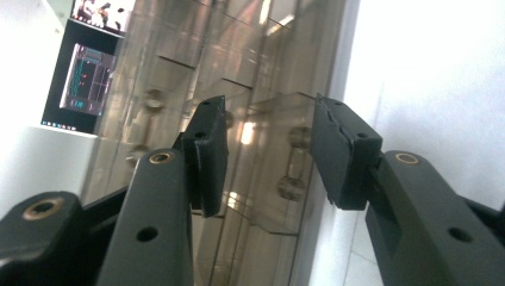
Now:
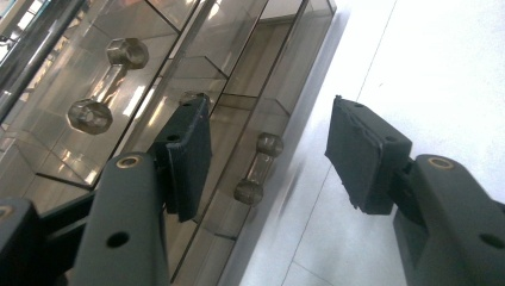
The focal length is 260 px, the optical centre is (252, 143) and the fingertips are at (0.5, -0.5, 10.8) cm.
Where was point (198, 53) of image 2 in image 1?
[216, 78]
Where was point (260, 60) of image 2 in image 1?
[285, 59]
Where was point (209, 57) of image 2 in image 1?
[227, 78]
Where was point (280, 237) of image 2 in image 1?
[337, 228]
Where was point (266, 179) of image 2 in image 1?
[304, 172]
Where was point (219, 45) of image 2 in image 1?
[235, 66]
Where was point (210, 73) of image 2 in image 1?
[232, 91]
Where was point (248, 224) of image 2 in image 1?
[308, 220]
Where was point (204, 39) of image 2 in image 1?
[218, 66]
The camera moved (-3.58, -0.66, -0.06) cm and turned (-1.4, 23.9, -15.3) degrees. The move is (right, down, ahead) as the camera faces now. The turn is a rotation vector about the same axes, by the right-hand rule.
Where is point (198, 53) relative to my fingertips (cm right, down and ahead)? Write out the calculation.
In image 1: (216, 78)
Lens distortion: small
Corrected for the turn = (216, 78) rotated by (1.4, -23.9, 15.3) degrees = (116, 37)
Shift in x = 116 - 198 = -82 px
Pixels from centre = 116 - 252 = -136 px
Depth = (focal length × move right - pixels from centre × move ahead) / shift = (260 × (-3.58) - (-136) × (-0.06)) / (-82) = (-930.8 - 8.16) / (-82) = -938.96 / (-82) = 11.5 cm
Right of the camera = (x - centre x) × depth / focal length = (198 - 252) × 11.5 / 260 = -2.4 cm
Down from the camera = (y - centre y) × depth / focal length = (53 - 143) × 11.5 / 260 = -4.0 cm
From the fingertips = (right, down, depth) - fingertips = (-2.4, -4.0, 11.5) - (0.5, -0.5, 10.8) = (-2.9, -3.5, 0.7) cm
Between the fingers? no
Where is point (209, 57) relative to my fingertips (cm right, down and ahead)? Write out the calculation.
In image 1: (227, 78)
Lens distortion: small
Corrected for the turn = (227, 78) rotated by (1.4, -23.9, 15.3) degrees = (129, 42)
Shift in x = 129 - 209 = -80 px
Pixels from centre = 129 - 252 = -123 px
Depth = (focal length × move right - pixels from centre × move ahead) / shift = (260 × (-3.58) - (-123) × (-0.06)) / (-80) = (-930.8 - 7.38) / (-80) = -938.18 / (-80) = 11.7 cm
Right of the camera = (x - centre x) × depth / focal length = (209 - 252) × 11.7 / 260 = -1.9 cm
Down from the camera = (y - centre y) × depth / focal length = (57 - 143) × 11.7 / 260 = -3.9 cm
From the fingertips = (right, down, depth) - fingertips = (-1.9, -3.9, 11.7) - (0.5, -0.5, 10.8) = (-2.4, -3.4, 0.9) cm
Between the fingers? no
